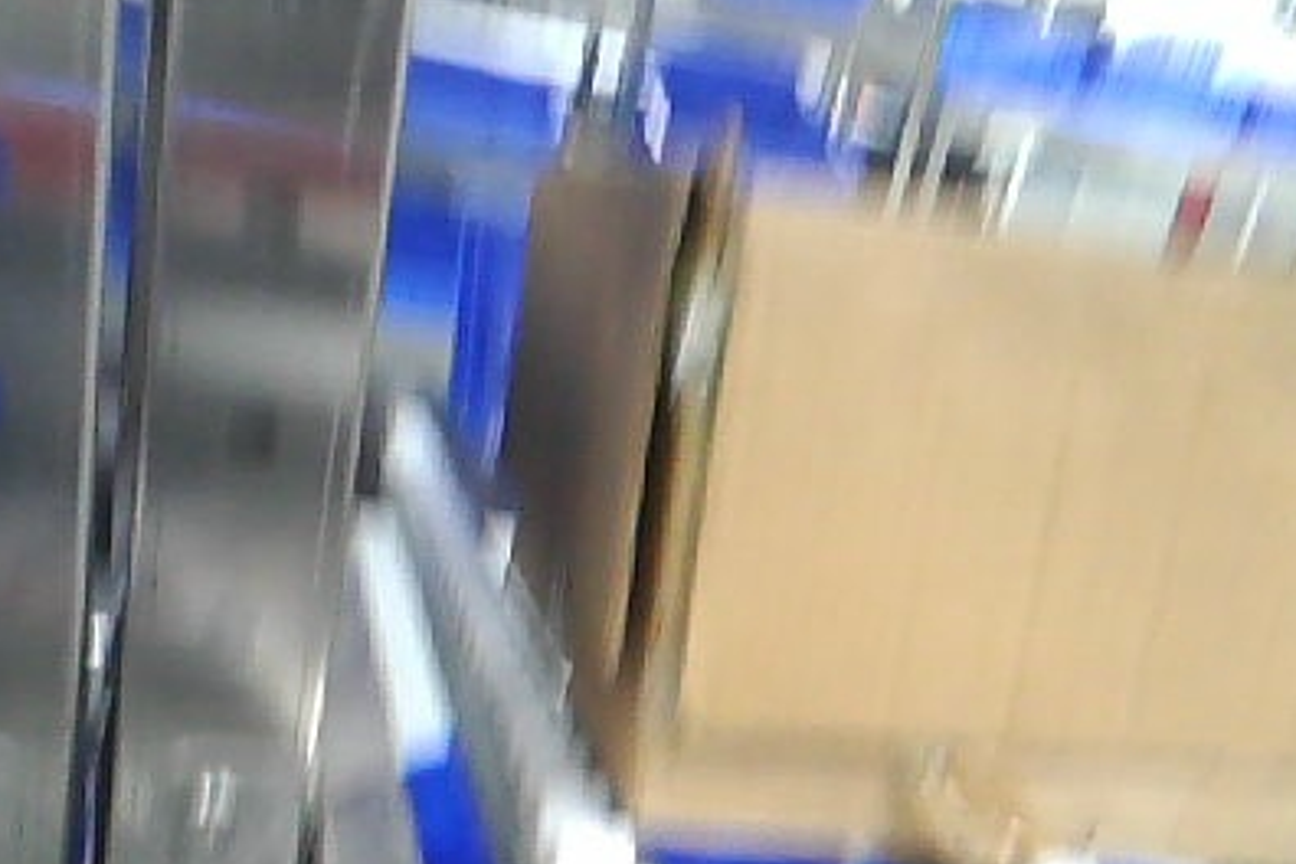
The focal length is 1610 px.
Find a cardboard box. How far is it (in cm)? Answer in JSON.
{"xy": [934, 535], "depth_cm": 46.9}
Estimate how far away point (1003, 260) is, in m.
0.451
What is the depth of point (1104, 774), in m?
0.497
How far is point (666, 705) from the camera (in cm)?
47.0
